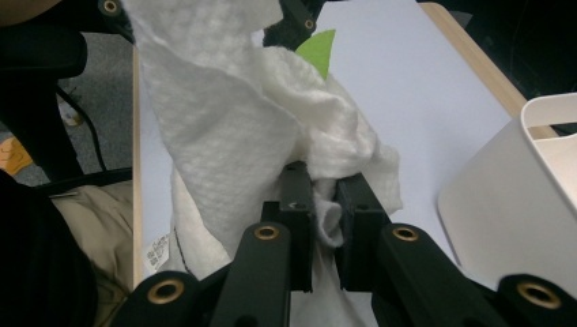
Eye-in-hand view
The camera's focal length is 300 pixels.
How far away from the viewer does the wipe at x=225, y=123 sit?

It's 85 mm away.

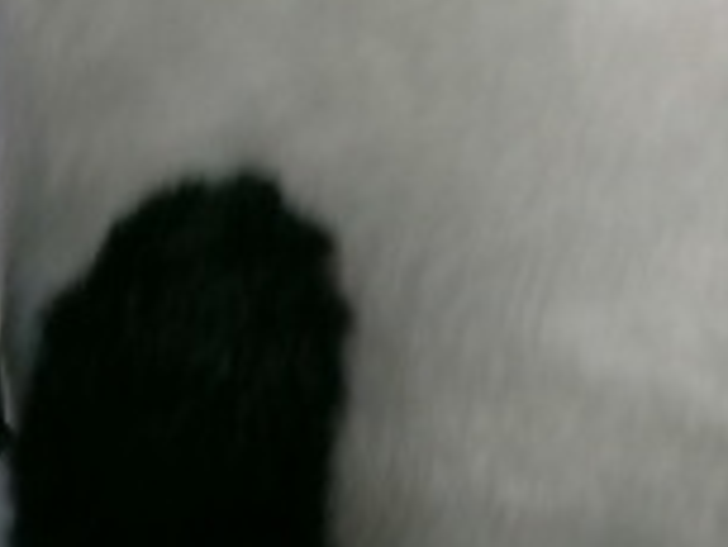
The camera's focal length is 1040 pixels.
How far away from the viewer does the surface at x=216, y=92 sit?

It's 87 mm away.

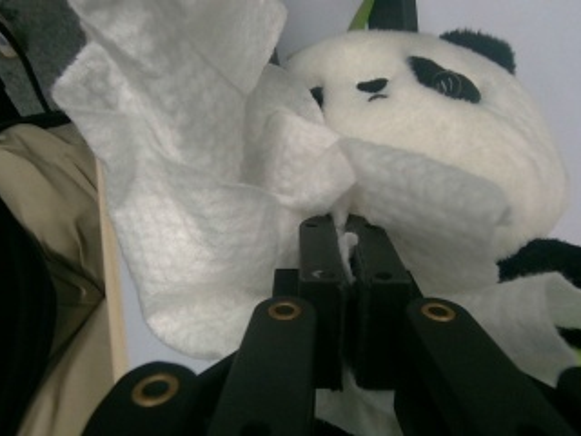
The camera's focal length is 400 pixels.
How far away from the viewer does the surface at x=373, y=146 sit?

It's 103 mm away.

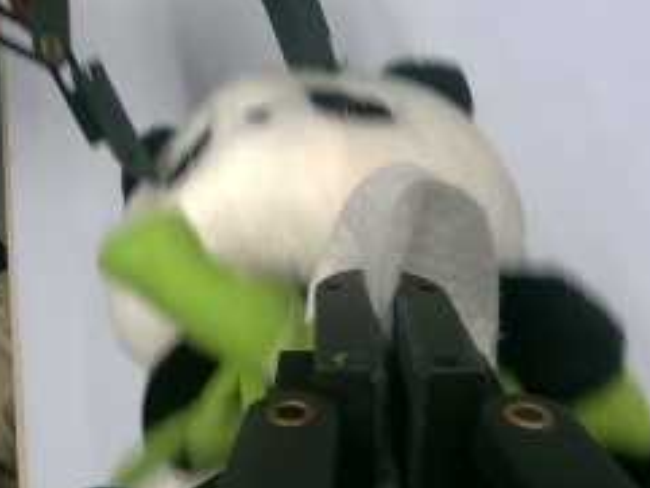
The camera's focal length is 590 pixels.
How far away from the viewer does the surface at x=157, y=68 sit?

It's 329 mm away.

